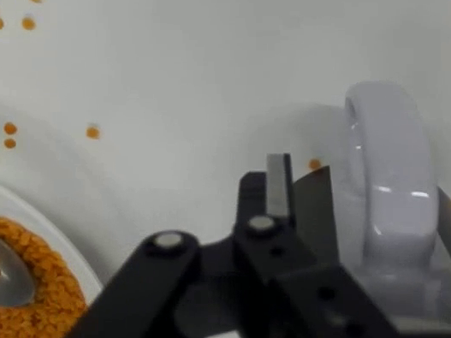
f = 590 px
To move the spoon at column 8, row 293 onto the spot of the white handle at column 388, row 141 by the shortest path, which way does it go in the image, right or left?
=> right
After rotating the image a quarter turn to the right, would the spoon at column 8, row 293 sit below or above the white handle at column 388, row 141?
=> above
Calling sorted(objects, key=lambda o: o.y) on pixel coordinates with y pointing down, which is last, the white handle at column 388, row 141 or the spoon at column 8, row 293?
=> the spoon
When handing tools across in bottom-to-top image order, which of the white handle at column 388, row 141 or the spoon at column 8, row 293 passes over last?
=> the white handle
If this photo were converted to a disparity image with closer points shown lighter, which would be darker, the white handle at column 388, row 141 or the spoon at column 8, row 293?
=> the spoon
